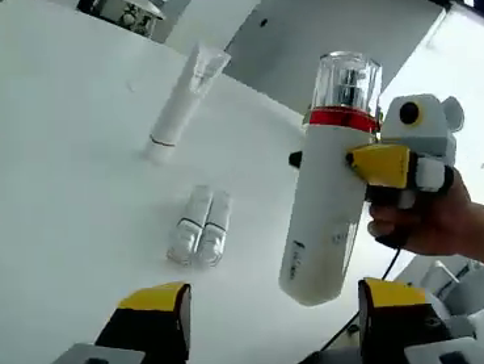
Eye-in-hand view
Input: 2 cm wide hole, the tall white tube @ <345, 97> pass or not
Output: no
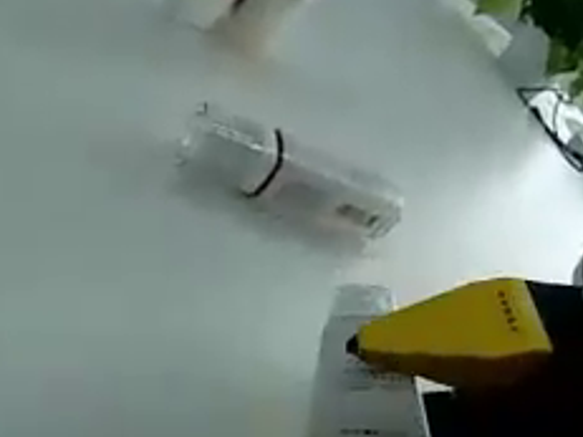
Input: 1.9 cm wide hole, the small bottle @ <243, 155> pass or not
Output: no
